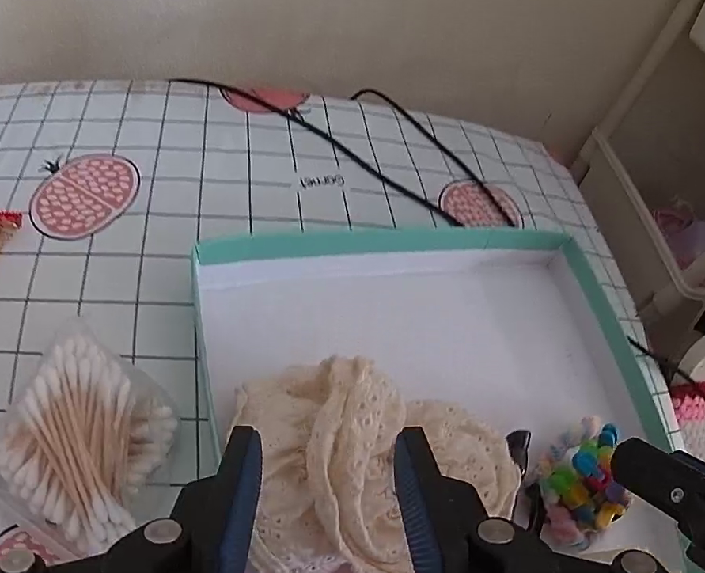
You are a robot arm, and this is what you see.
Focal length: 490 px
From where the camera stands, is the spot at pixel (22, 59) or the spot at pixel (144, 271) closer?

the spot at pixel (144, 271)

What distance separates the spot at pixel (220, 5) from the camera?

around 13.4 inches

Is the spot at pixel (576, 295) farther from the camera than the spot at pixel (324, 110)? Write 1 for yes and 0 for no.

0

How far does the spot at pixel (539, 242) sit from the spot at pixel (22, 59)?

around 17.5 inches

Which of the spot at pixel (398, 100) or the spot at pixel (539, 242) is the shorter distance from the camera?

the spot at pixel (539, 242)

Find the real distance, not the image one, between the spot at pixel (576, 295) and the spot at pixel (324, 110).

around 8.6 inches

